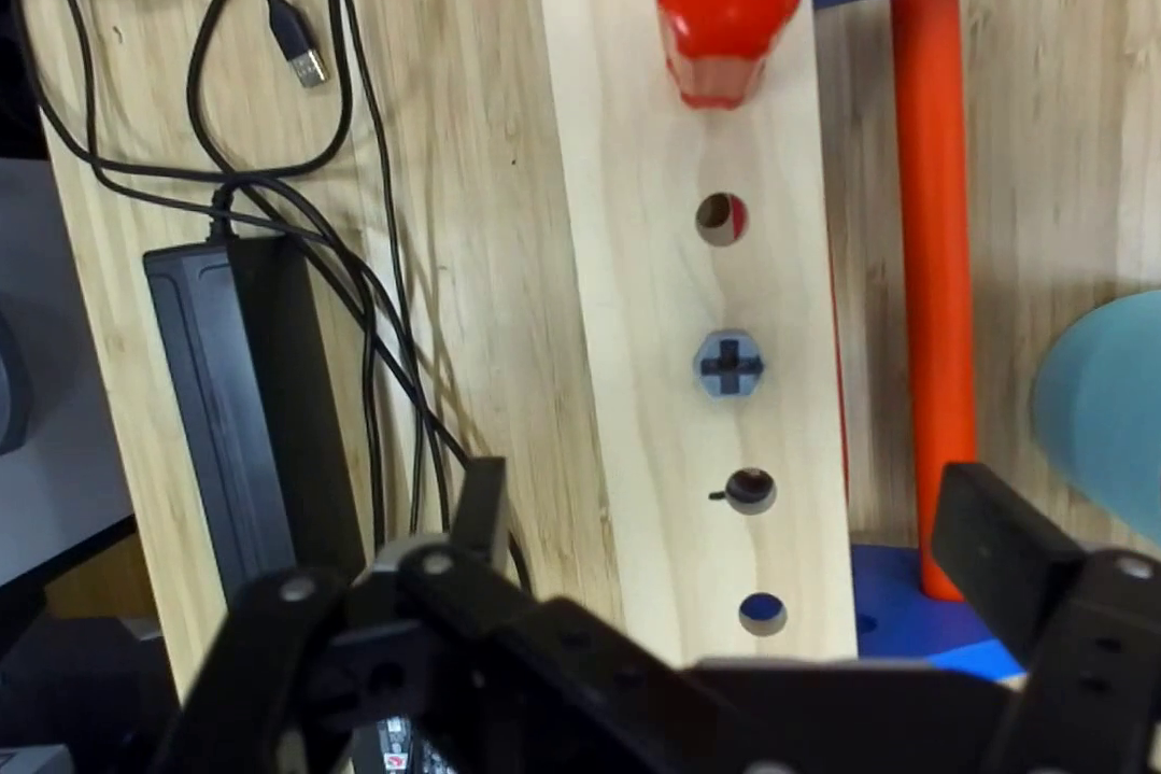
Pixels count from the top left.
In camera coordinates, the wooden board at pixel x=657, y=153 has a depth of 214 mm.
In reality, the grey hexagonal-headed bolt at pixel x=730, y=366 is 19 mm wide.
